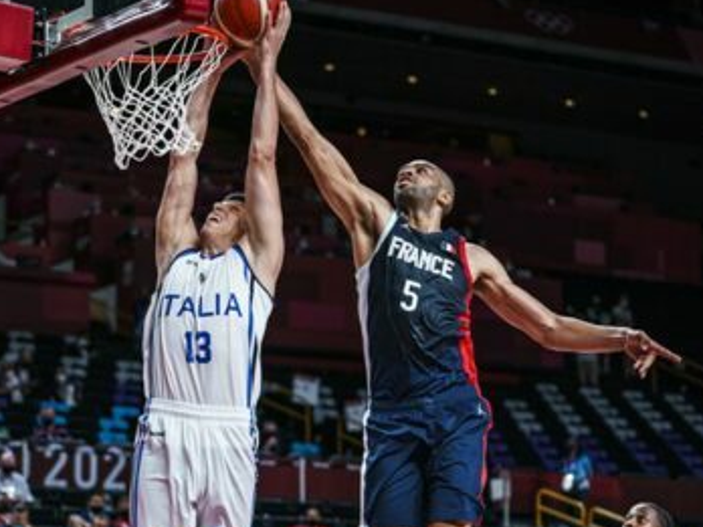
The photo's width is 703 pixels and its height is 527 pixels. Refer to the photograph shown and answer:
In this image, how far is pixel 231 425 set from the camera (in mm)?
8681

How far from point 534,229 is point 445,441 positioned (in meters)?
31.5

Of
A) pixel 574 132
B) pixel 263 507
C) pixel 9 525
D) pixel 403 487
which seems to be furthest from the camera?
pixel 574 132

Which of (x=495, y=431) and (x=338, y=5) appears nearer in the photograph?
(x=495, y=431)

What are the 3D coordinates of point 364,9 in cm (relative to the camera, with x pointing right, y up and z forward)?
(25, 492, 3824)

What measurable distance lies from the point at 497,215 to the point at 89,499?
17781mm

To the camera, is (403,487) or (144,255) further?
(144,255)

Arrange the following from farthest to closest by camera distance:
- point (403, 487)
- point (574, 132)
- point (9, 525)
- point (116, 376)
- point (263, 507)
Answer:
1. point (574, 132)
2. point (116, 376)
3. point (263, 507)
4. point (9, 525)
5. point (403, 487)

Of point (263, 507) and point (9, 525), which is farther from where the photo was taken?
point (263, 507)

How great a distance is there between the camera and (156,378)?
8.73 metres

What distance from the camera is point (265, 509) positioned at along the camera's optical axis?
80.8ft

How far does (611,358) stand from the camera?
36738mm

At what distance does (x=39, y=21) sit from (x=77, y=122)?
28.4 metres

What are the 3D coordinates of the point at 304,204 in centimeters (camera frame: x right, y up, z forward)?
(-90, 111, 3725)

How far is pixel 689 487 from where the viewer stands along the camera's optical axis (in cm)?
3130

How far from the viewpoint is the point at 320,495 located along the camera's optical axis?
27.1 m

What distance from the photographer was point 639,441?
32607 millimetres

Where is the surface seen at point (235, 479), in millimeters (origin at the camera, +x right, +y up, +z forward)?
(-508, -947, 8598)

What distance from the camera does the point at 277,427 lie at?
99.2ft

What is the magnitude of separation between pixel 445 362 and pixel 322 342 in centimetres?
2534

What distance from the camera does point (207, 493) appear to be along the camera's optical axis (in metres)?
8.58

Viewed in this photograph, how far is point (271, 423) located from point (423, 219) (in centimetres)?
2104

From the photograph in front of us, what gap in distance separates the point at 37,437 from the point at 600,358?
45.9 feet
